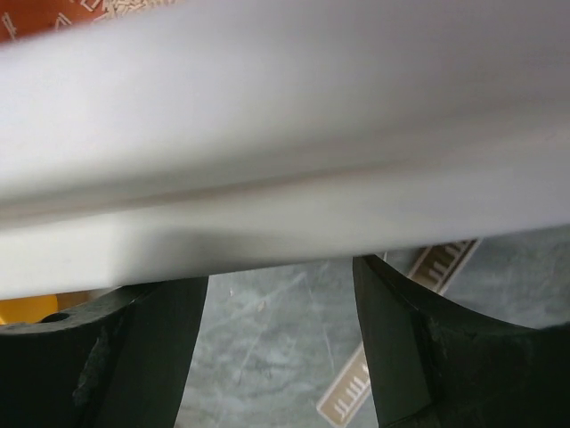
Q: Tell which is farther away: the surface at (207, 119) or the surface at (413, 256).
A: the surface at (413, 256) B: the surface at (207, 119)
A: A
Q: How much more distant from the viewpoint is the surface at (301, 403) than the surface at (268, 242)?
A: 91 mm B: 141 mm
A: B
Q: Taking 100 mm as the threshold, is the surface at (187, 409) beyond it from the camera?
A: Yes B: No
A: A
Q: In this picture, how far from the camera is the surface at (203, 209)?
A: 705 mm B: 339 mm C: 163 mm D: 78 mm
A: D
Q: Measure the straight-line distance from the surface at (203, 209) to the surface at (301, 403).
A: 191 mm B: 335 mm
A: A
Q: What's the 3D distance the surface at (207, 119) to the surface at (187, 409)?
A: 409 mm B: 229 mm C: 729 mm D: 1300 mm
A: B
